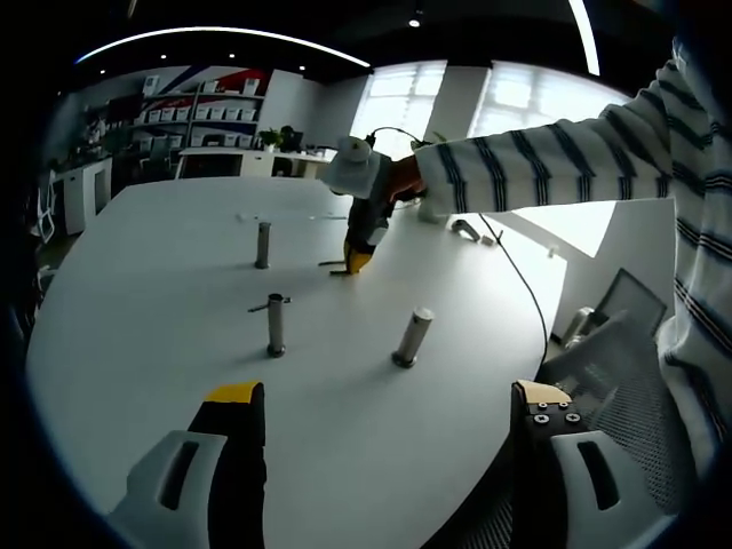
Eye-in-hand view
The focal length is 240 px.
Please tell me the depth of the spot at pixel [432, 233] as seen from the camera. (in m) 0.761 meters
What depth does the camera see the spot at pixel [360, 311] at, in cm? 30.8 centimeters
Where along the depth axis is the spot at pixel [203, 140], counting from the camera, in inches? 124.1 inches
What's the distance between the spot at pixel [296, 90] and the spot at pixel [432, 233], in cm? 541.5 centimeters
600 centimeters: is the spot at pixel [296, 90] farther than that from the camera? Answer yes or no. no
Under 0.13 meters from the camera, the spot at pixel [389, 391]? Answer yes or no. no
